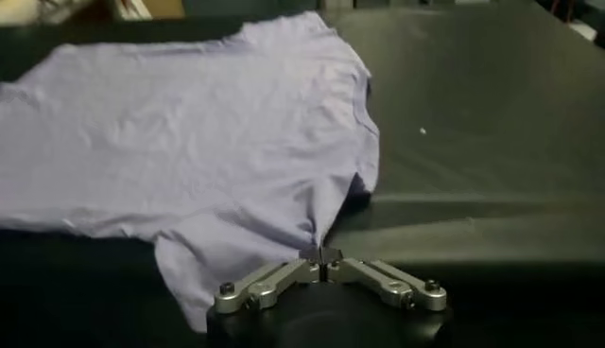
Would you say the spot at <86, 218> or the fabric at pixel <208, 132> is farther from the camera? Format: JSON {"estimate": "fabric at pixel <208, 132>"}
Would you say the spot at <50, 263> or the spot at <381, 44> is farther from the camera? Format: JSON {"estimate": "spot at <381, 44>"}
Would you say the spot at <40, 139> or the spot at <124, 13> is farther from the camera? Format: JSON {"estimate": "spot at <124, 13>"}
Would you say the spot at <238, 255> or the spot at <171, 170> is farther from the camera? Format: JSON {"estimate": "spot at <171, 170>"}
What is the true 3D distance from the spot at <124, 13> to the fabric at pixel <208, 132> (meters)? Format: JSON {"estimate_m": 1.135}
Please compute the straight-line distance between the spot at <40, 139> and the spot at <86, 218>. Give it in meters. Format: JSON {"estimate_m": 0.199}
